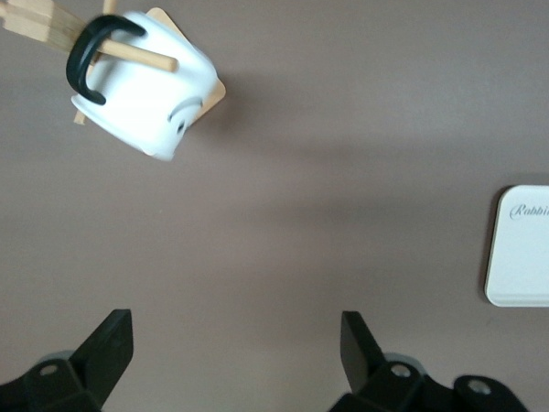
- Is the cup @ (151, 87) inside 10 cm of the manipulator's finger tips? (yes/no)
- no
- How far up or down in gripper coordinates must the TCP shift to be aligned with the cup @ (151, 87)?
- 13.4 cm up
